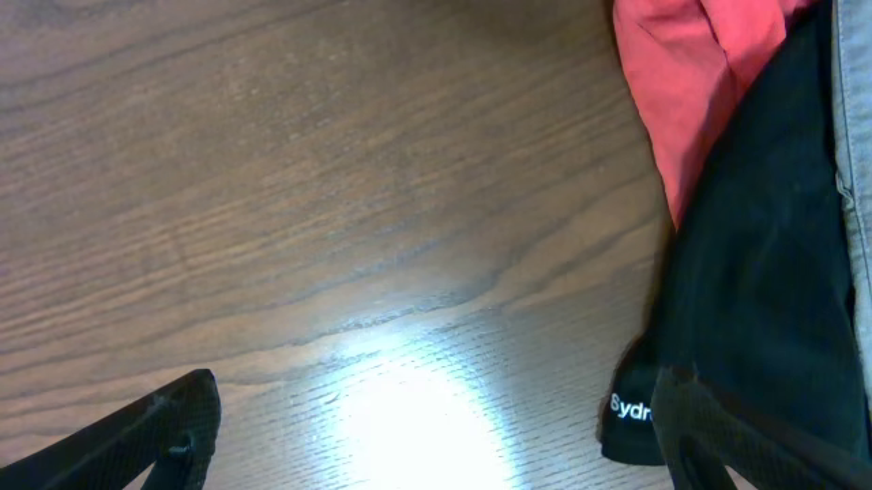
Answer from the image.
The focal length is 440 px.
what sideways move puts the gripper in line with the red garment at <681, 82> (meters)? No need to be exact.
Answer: Right by 0.13 m
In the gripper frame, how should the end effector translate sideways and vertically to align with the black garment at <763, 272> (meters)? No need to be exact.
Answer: Right by 0.17 m / down by 0.04 m
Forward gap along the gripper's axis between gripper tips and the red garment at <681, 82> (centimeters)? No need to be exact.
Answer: 17 cm
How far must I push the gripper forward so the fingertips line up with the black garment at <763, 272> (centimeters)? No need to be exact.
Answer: 13 cm
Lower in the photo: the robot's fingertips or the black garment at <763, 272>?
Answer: The robot's fingertips
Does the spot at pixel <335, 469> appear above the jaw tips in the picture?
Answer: No
